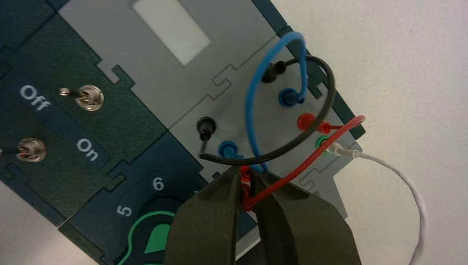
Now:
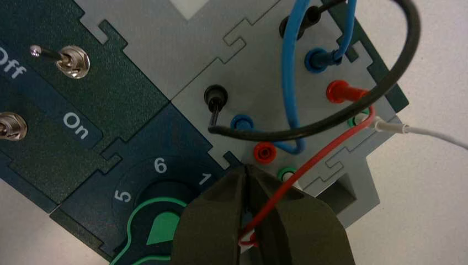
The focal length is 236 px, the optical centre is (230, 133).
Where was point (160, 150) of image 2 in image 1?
[159, 170]
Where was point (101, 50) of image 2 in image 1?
[113, 88]
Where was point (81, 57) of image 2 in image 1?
[96, 94]
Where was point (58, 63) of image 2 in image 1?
[78, 99]
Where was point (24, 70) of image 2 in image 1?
[48, 104]
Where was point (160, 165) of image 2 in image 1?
[158, 184]
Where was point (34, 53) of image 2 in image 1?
[62, 93]
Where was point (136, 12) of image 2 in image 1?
[143, 59]
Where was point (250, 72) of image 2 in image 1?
[234, 107]
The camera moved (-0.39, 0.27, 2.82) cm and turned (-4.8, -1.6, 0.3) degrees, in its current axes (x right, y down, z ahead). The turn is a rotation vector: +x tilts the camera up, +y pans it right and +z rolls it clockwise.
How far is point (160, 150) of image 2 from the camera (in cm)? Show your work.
Same point in image 1: (159, 170)
Lens distortion: small
Corrected for the turn = (159, 170) rotated by (4.8, 1.6, -0.3) degrees = (167, 150)
Shift in x = 167 - 160 = 7 px, too small to triangulate
Depth by eye ≈ 14.2 cm
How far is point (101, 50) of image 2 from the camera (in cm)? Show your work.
Same point in image 1: (113, 88)
Lens distortion: small
Corrected for the turn = (113, 88) rotated by (4.8, 1.6, -0.3) degrees = (119, 68)
Shift in x = 119 - 101 = 18 px
Pixels from centre = 119 - 230 = -111 px
Depth = (focal length × move right - pixels from centre × move ahead) / shift = (236 × (-0.39) - (-111) × 2.82) / 18 = (-92.04 - (-313.02)) / 18 = 220.98 / 18 = 12.3 cm
